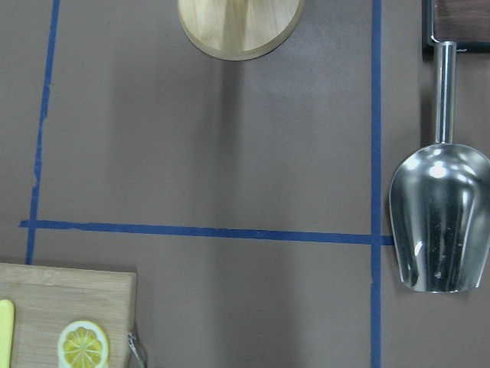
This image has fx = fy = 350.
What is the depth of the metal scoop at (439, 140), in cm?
32.8
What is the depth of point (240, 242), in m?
0.389
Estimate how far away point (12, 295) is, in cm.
40.5
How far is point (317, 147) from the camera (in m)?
0.387
